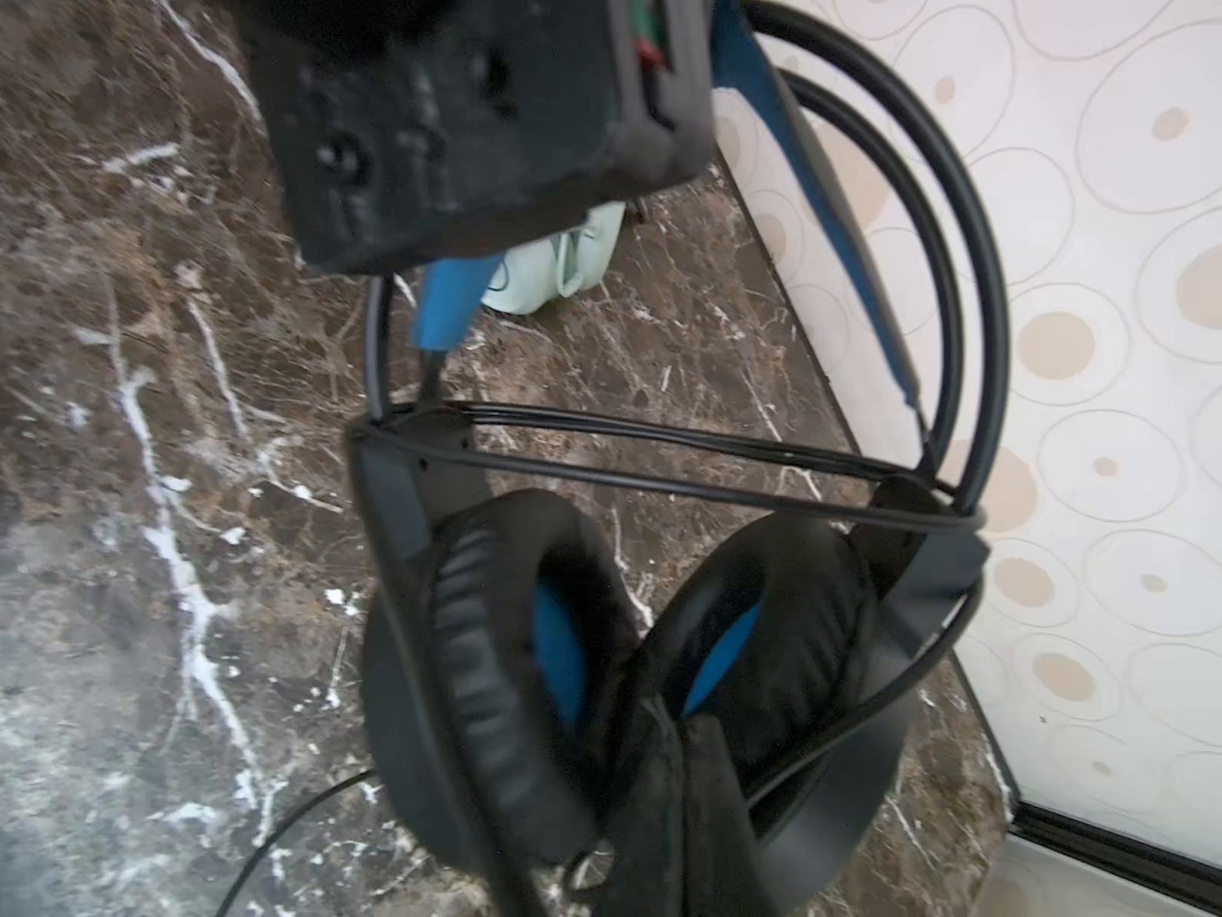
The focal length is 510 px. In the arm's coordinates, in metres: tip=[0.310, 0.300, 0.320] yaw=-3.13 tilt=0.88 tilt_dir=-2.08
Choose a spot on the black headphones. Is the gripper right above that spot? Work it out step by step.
Black headphones: at (500, 635)
Spot straight below the gripper: (446, 642)
Gap right in the picture ≈ -0.024 m (as if seen from straight overhead; perspective puts the point's pixel right of the landing spot)
Gap up in the picture ≈ 0.016 m
Picture right, in the arm's axes = (cos(yaw), sin(yaw)) = (cos(-3.13), sin(-3.13)) = (-1.000, -0.012)
Picture up, in the arm's axes = (-sin(yaw), cos(yaw)) = (0.012, -1.000)
Move = gap right × picture right + gap up × picture up = -0.024 × (-1.000, -0.012) + 0.016 × (0.012, -1.000) = (0.024, -0.016) m
New position = tip + move = (0.310, 0.300) + (0.024, -0.016) = (0.334, 0.284) m
Distance to move = √(0.024² + (-0.016)²) = 0.029 m
Lined up (within 0.02 m)? 0.029 ≥ 0.02, so no
